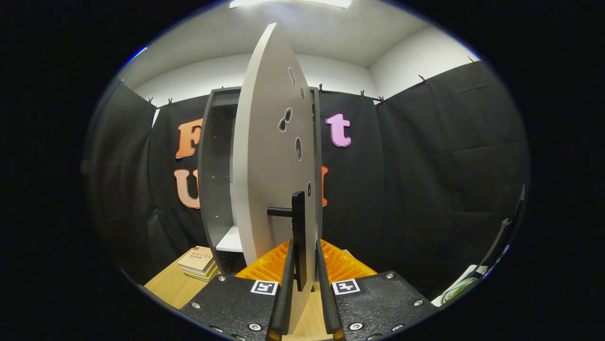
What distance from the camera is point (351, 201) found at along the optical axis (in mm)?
965

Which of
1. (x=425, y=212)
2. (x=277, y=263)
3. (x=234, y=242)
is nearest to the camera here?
(x=277, y=263)

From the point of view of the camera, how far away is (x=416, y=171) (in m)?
0.84

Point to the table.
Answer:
(170, 286)

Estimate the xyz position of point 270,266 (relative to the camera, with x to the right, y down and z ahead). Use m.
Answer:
(-0.026, 0.074, 0.092)

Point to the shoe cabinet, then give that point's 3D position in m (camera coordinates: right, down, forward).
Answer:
(212, 166), at (-0.340, -0.044, 0.489)

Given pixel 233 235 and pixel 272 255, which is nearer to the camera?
pixel 272 255

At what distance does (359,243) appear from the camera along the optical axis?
3.138 ft

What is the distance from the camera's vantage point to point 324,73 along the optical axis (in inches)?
45.37

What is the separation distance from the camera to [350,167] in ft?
3.19

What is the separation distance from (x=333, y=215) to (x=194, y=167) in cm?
96.4

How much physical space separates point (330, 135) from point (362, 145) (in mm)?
241

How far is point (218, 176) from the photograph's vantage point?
1.776ft

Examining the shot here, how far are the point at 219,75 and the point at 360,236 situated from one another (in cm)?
190.7

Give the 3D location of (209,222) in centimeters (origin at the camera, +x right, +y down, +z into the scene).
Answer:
(-31.9, 17.1, 41.5)

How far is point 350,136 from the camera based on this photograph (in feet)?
3.22

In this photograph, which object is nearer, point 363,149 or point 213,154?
point 213,154

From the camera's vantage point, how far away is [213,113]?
0.45m

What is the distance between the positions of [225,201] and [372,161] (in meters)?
0.92
